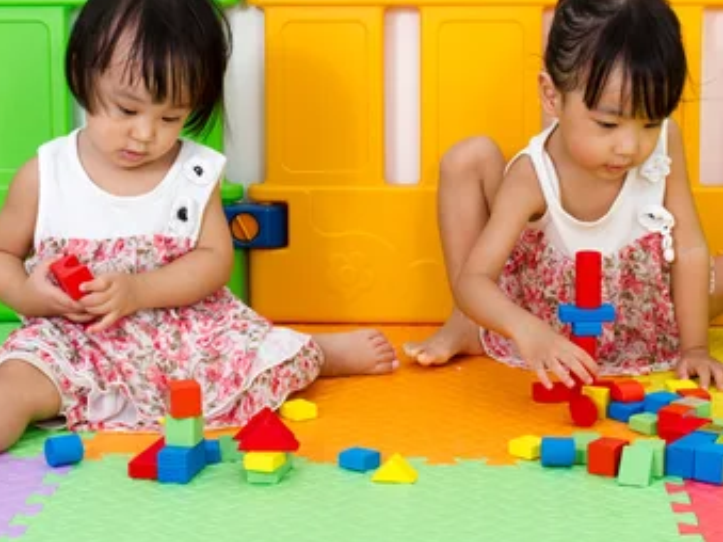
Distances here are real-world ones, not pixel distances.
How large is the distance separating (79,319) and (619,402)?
53 centimetres

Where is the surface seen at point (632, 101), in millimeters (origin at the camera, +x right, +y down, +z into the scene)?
(268, -168, 1554)

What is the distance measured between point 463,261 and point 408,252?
6.9 inches

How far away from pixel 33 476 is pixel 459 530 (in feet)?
1.25

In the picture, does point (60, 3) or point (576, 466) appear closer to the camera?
point (576, 466)

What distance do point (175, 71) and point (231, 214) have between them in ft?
1.24

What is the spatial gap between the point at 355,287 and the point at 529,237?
297 mm

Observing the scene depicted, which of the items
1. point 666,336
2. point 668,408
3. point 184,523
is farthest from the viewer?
point 666,336

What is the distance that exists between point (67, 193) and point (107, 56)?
16 cm

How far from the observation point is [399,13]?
192cm

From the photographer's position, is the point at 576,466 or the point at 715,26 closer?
the point at 576,466

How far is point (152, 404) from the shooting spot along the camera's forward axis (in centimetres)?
153

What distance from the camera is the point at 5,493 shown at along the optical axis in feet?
4.25

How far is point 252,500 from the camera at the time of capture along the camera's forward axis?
1275 millimetres

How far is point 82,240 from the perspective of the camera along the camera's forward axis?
1618 millimetres

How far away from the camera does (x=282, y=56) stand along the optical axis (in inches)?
74.9

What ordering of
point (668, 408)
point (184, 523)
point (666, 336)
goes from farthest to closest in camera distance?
point (666, 336) > point (668, 408) > point (184, 523)

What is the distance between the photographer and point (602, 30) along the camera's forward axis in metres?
1.57

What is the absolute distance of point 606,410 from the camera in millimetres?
1520

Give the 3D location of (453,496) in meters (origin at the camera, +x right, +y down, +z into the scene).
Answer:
(0.07, 0.18, 1.28)

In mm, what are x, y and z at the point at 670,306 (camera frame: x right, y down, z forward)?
(337, 38, 1714)

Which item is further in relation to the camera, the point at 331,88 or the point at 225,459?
the point at 331,88

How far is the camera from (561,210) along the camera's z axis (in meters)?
1.69
